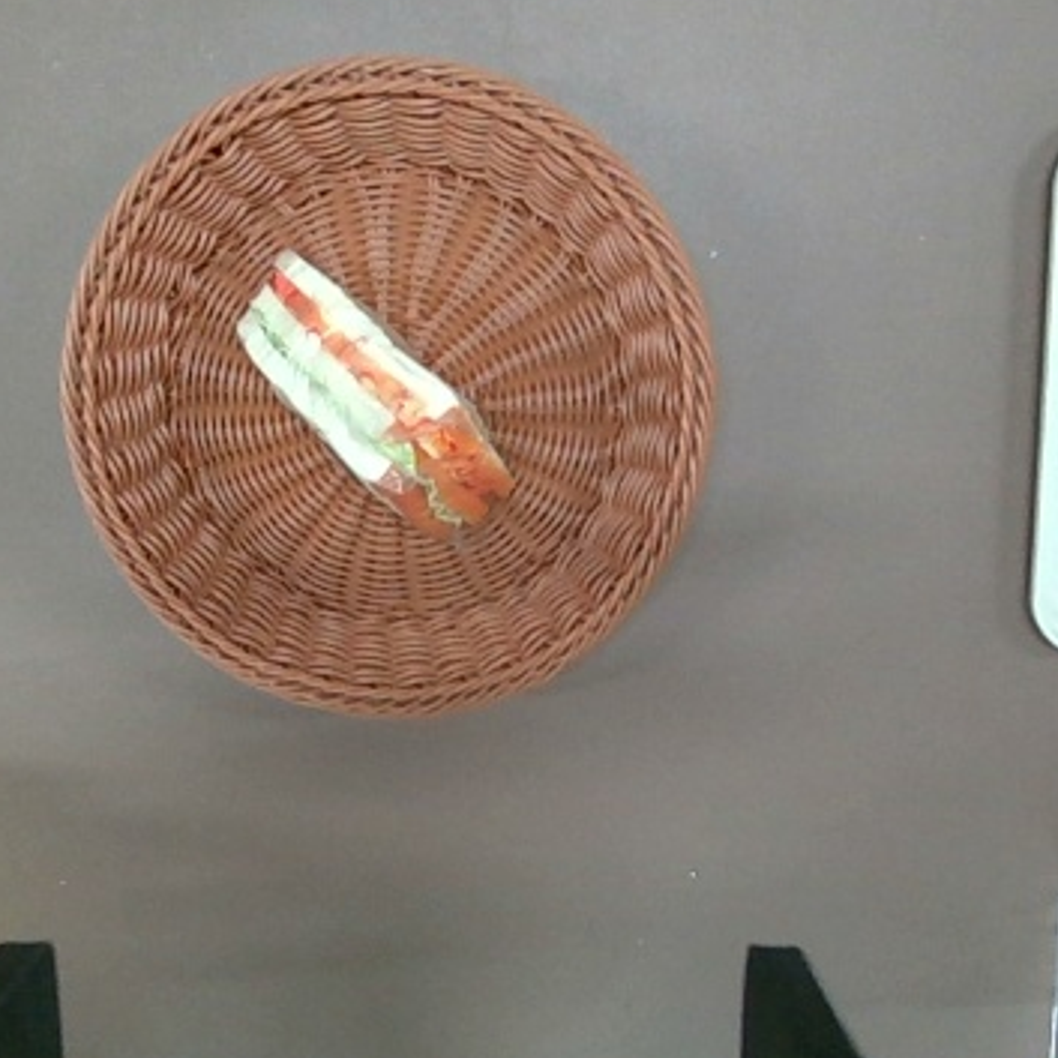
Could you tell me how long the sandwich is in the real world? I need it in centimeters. 14.5 centimetres
